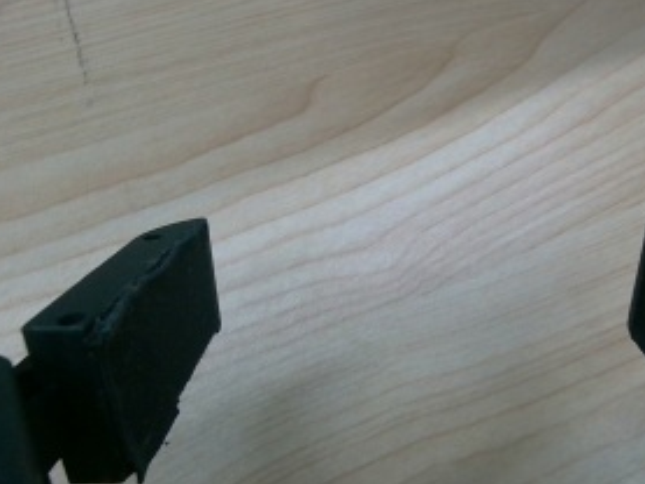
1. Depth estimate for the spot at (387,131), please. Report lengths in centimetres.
15.6 centimetres.
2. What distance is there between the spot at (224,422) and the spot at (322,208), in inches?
2.4 inches.
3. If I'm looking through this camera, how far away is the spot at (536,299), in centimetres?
12.5 centimetres.
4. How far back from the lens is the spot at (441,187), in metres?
0.144 metres.
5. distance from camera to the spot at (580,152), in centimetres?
14.8 centimetres.
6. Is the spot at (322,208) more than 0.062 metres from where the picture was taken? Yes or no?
Yes.
